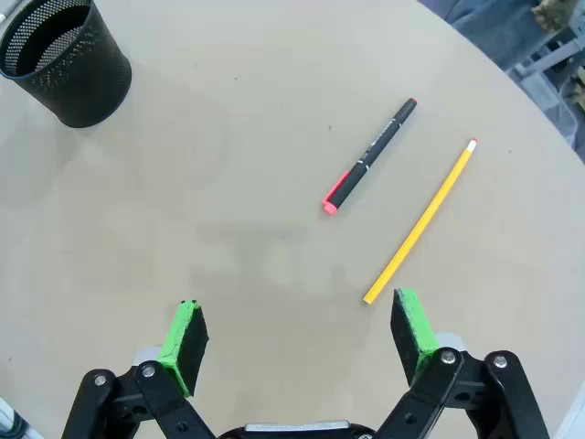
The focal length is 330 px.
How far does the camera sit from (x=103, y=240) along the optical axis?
0.746 feet

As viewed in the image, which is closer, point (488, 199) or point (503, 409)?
point (503, 409)

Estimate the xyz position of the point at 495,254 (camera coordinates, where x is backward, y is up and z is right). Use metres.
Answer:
(-0.275, -0.026, 0.193)

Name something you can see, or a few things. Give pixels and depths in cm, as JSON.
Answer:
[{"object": "yellow pencil", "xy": [420, 222], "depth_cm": 26.4}]

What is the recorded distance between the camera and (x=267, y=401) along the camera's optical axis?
23.4 cm

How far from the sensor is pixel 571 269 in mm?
293

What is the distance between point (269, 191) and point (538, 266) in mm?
290

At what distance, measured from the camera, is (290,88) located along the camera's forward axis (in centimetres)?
25.9

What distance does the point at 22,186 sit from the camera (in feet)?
0.717

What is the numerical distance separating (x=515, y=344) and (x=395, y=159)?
0.226 m

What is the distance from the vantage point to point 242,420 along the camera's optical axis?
0.229 m

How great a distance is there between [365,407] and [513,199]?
0.244 meters

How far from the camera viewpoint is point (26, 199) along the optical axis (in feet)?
0.716

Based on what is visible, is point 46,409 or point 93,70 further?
point 46,409

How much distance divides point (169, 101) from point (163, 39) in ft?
0.220

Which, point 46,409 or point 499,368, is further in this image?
point 46,409

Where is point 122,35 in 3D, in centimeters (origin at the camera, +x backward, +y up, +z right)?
(-24.2, 17.7, -15.8)

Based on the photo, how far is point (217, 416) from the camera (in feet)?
0.745
